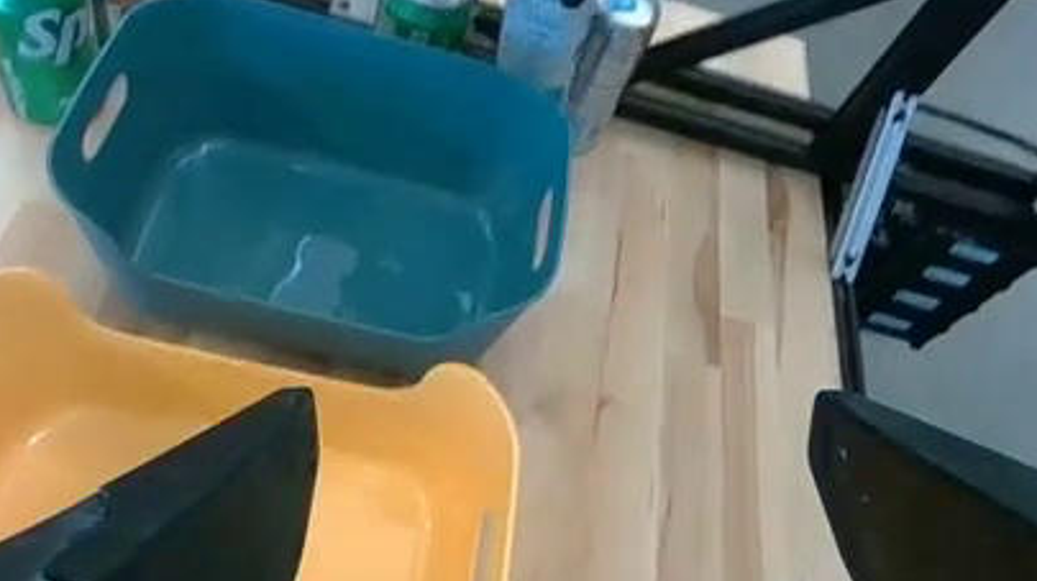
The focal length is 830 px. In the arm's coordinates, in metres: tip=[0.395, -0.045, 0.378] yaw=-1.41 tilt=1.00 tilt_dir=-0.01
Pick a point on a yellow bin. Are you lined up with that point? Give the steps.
Yellow bin: pixel (21, 403)
Spot straight below the gripper: below the image
Offset right in the image: about -0.179 m
Offset up in the image: about 0.157 m
Image right, in the arm's axes = (cos(yaw), sin(yaw)) = (cos(-1.41), sin(-1.41)) = (0.160, -0.987)
Image up, in the arm's axes = (-sin(yaw), cos(yaw)) = (0.987, 0.160)
Move = offset right * image right + offset up * image up = -0.179 * (0.160, -0.987) + 0.157 * (0.987, 0.160) = (0.126, 0.202) m
Goal = tip + move = (0.395, -0.045) + (0.126, 0.202) = (0.521, 0.157) m
Length of the move = sqrt(0.126^2 + 0.202^2) = 0.238 m
Lined up (within 0.02 m)? 0.238 >= 0.02, so no
